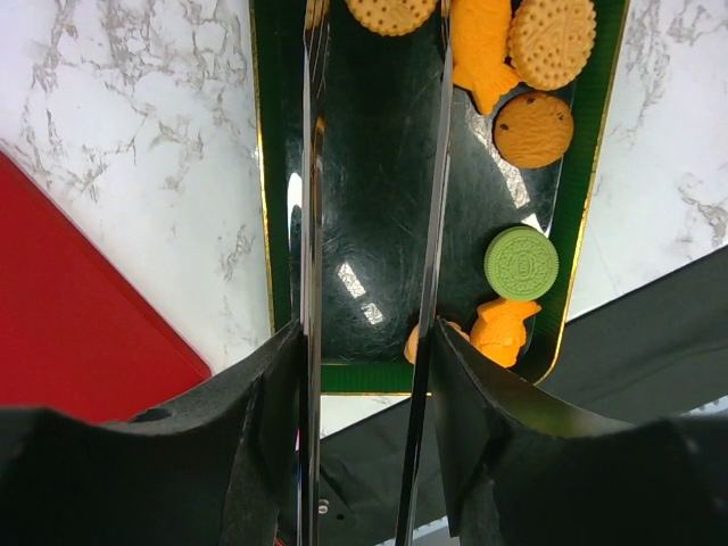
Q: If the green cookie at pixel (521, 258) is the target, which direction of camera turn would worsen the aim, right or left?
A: Left.
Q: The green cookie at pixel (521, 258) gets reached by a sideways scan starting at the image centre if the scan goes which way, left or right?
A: Right.
